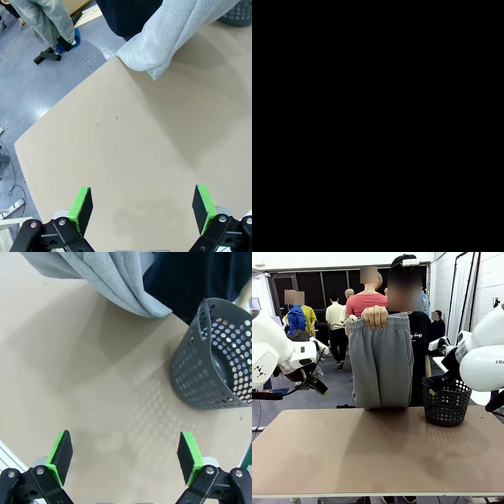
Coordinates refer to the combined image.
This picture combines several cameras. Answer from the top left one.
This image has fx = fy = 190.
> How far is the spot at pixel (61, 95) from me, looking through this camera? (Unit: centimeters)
I'd estimate 178.4 cm.
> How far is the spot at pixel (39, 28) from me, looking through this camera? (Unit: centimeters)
I'd estimate 165.7 cm.
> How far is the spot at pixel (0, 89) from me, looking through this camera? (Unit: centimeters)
I'd estimate 222.8 cm.
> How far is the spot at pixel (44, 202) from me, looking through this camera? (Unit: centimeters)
I'd estimate 51.0 cm.
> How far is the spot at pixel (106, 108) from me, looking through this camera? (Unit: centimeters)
I'd estimate 53.7 cm.
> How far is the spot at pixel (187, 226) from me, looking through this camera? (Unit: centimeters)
I'd estimate 37.7 cm.
